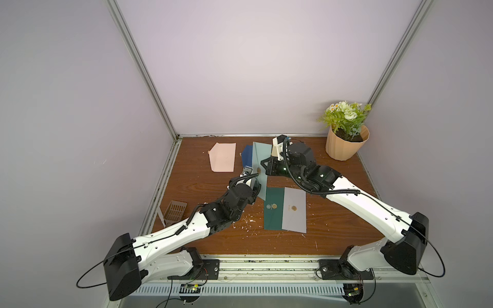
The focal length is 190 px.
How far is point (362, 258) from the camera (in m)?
0.575
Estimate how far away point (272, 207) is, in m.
0.919
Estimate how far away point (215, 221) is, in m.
0.533
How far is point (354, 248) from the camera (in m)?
0.647
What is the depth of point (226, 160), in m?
1.111
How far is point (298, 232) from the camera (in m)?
0.837
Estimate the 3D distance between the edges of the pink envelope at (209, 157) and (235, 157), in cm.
15.4
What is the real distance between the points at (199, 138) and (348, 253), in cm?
103.0
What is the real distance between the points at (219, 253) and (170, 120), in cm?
83.0
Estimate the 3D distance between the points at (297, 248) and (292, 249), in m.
0.023
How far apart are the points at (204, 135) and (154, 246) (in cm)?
90.8
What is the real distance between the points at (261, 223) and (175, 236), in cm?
47.8
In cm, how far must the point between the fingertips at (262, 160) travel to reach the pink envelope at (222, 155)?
45.8
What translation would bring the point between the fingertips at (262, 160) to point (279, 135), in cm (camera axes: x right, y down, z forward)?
5.9, -9.1, -6.4
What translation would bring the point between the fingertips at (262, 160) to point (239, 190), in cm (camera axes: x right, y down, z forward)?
-7.7, 8.2, -16.2
